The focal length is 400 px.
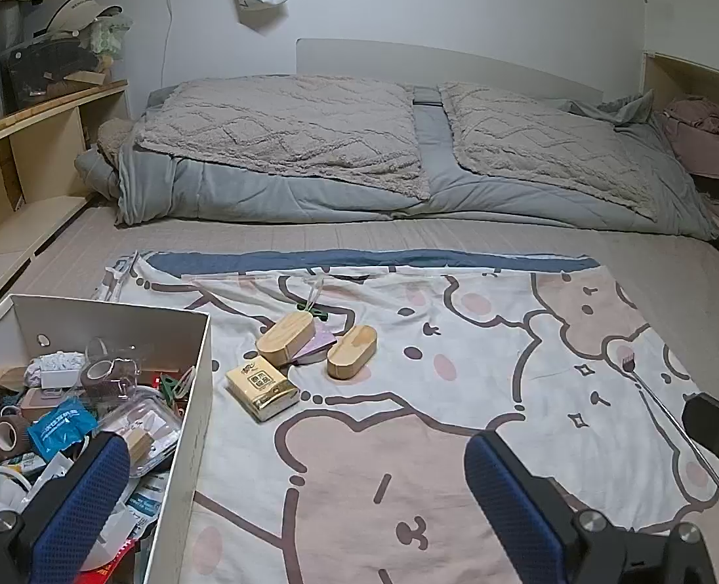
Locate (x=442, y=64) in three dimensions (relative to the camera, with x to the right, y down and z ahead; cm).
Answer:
(29.5, -73.7, 114.9)

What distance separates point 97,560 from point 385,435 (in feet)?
1.000

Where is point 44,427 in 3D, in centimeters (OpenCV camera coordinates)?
(-28.2, 12.1, 26.8)

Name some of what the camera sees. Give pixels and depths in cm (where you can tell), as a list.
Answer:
- open white shoebox [180,465]: 25.6 cm
- yellow tissue pack [262,390]: 42.5 cm
- cartoon bear blanket [429,527]: 31.7 cm
- open shoe box [173,429]

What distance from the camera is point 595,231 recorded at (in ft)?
3.233

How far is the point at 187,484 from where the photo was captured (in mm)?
288

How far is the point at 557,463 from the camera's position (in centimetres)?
38.3

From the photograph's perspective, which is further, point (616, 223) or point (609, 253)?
point (616, 223)

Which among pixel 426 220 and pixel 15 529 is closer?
pixel 15 529

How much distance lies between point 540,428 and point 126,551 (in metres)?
0.438

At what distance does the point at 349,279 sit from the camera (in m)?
0.628

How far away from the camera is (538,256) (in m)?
0.795

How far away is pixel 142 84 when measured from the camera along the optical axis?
1046mm

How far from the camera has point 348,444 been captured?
398mm

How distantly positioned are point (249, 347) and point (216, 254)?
0.833 ft

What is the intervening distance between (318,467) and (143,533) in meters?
0.185

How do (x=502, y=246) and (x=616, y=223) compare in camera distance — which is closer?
(x=502, y=246)

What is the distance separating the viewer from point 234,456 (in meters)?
0.371
